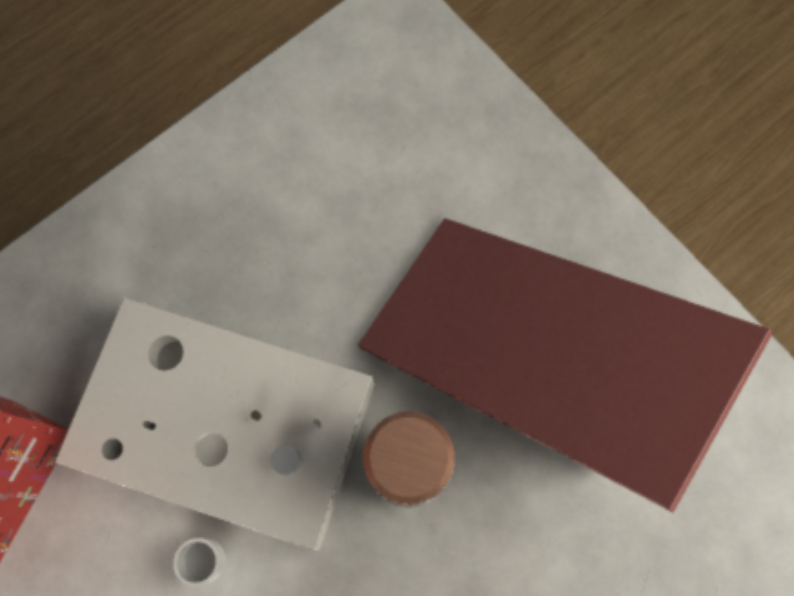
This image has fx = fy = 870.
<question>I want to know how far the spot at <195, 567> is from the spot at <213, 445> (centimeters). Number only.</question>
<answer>8.7</answer>
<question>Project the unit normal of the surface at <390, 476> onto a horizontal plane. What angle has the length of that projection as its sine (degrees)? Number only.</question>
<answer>1</answer>
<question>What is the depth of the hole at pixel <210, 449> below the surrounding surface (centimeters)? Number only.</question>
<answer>0.7</answer>
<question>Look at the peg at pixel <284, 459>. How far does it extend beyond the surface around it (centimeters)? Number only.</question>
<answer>1.3</answer>
